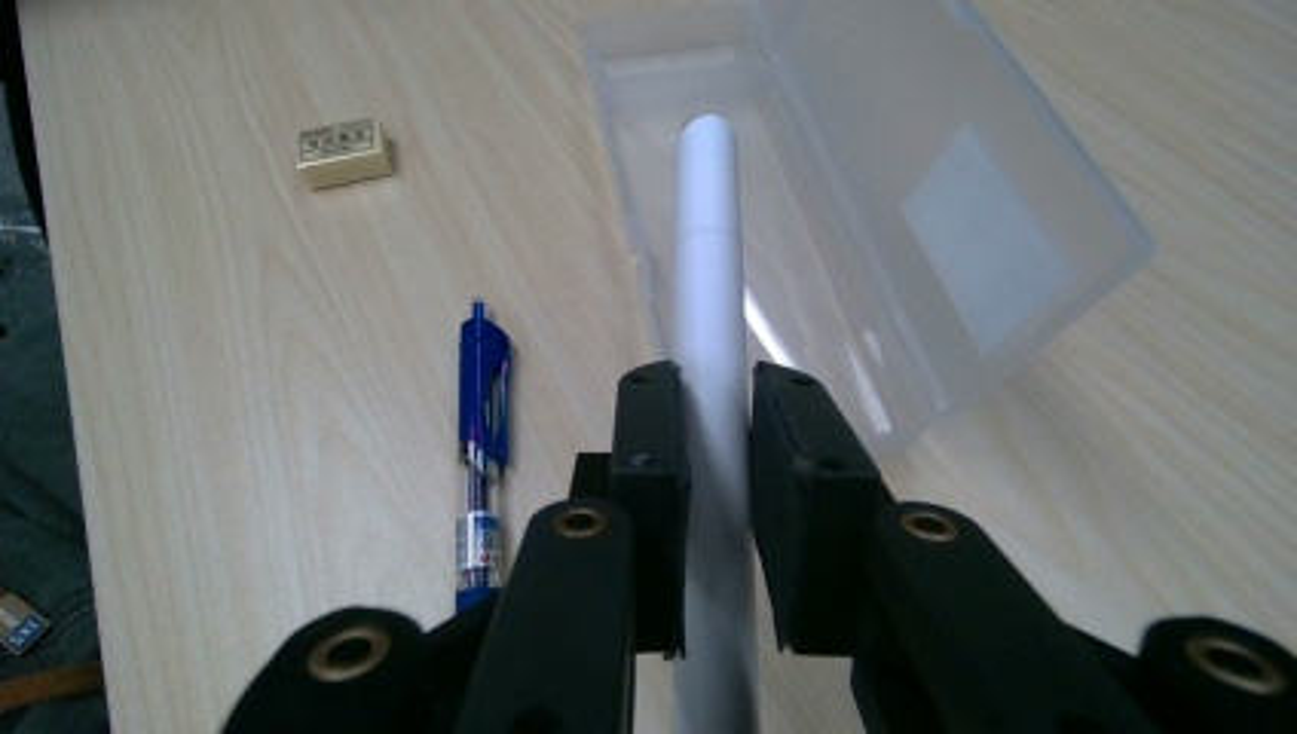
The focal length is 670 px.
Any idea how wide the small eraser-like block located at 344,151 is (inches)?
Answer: Approximately 0.9 in
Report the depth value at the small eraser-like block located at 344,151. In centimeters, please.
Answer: Approximately 25.1 cm
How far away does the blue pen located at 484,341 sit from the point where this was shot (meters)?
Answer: Approximately 0.210 m
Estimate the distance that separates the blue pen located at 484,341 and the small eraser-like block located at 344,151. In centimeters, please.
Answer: Approximately 10.6 cm
